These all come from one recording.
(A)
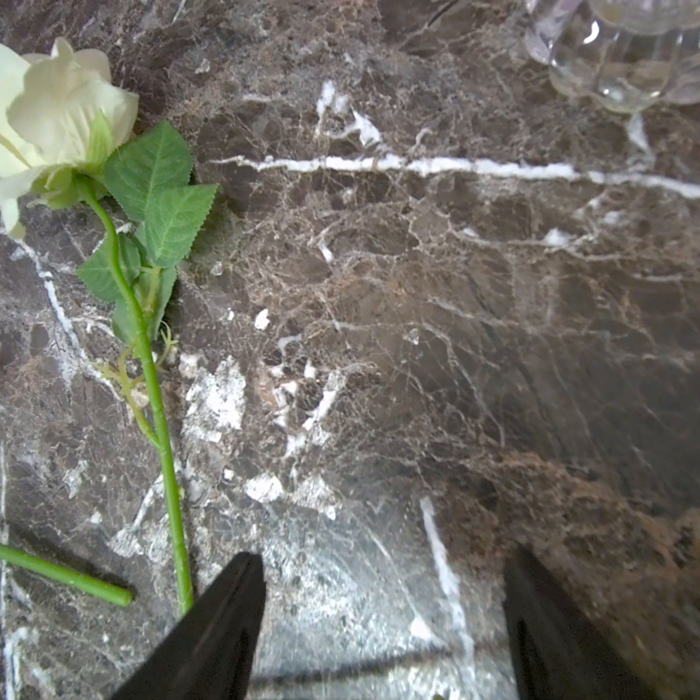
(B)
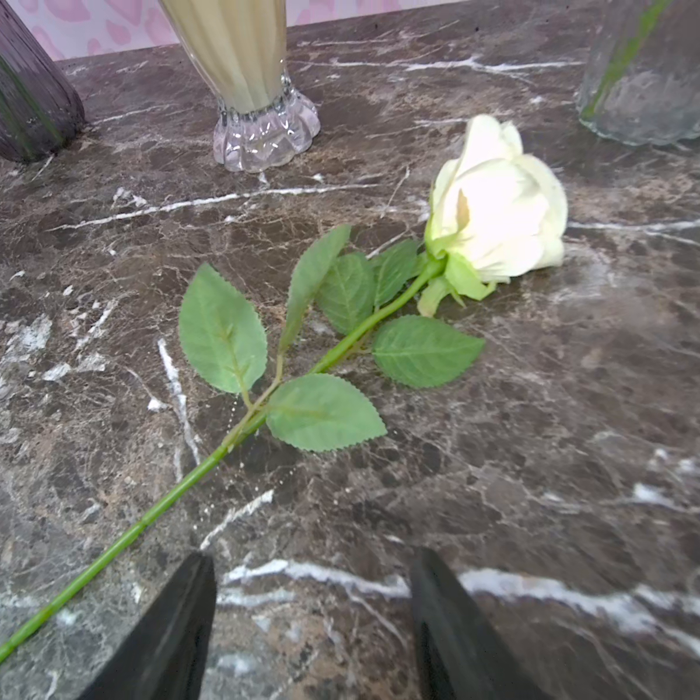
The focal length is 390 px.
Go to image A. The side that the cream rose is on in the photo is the left.
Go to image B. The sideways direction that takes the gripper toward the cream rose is right.
